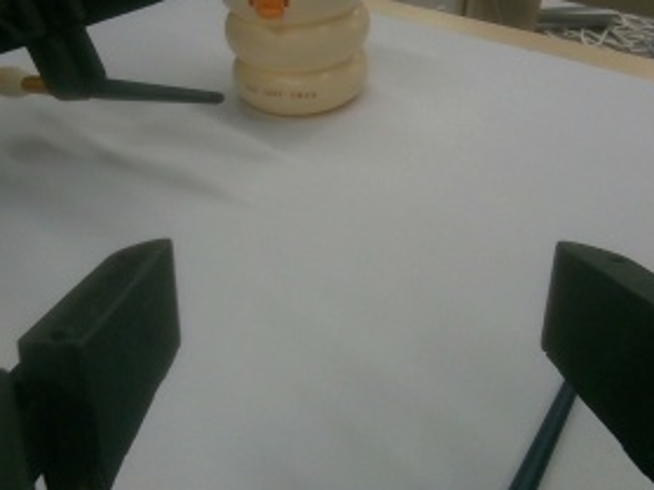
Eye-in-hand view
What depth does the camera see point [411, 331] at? 22.1cm
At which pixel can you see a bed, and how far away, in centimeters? not in this picture
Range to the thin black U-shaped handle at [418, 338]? can't see any thin black U-shaped handle
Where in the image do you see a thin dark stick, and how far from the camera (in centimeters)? [535, 453], 17.7cm
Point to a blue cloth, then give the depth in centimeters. blue cloth not visible
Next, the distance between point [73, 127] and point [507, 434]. 34.2cm
